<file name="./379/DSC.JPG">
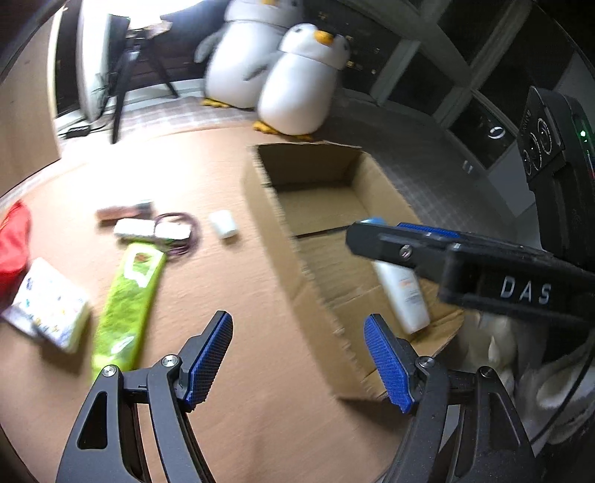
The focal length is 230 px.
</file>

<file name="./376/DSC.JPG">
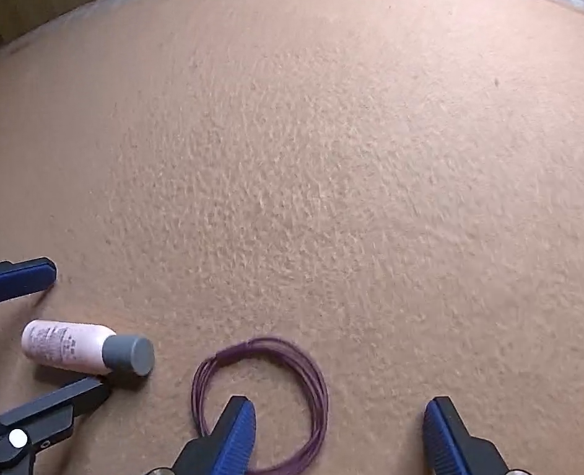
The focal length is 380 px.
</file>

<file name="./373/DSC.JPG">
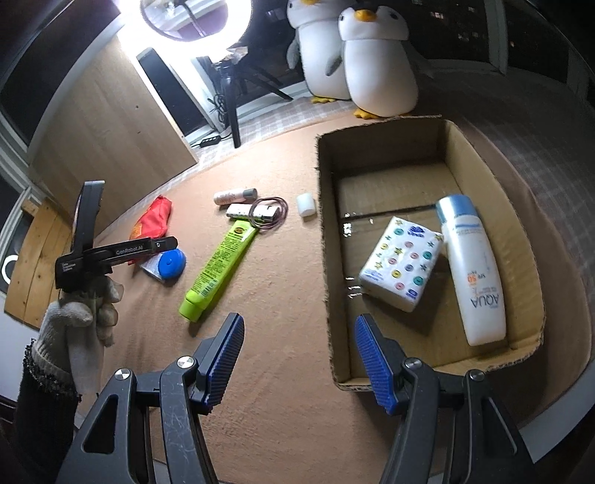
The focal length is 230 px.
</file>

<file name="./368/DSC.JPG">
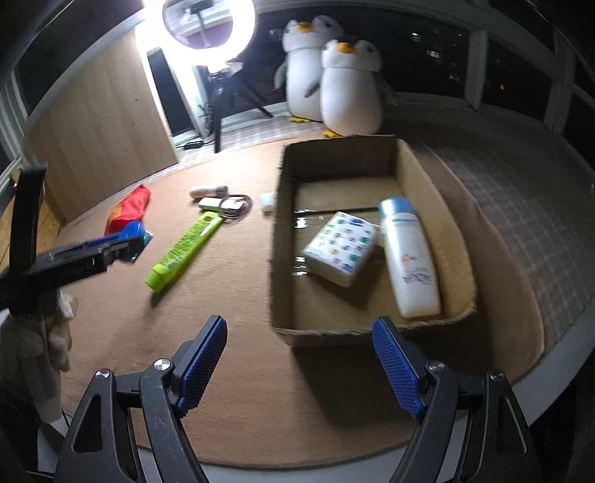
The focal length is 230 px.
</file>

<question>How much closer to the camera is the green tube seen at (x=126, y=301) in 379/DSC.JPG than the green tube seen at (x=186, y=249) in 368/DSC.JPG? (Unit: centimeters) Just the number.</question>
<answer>13</answer>
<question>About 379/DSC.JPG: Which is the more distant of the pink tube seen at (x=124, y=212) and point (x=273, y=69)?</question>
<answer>point (x=273, y=69)</answer>
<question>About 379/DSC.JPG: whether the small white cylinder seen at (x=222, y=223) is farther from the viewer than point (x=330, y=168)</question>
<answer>no</answer>
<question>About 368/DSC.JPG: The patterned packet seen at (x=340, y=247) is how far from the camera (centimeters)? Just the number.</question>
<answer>22</answer>
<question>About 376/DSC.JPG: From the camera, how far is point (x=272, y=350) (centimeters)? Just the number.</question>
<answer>13</answer>
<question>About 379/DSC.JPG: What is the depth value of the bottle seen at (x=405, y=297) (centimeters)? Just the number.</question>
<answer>22</answer>
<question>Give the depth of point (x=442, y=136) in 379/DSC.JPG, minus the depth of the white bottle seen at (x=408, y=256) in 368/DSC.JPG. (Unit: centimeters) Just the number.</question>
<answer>72</answer>
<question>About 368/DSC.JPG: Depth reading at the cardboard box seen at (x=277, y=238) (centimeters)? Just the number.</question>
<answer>21</answer>
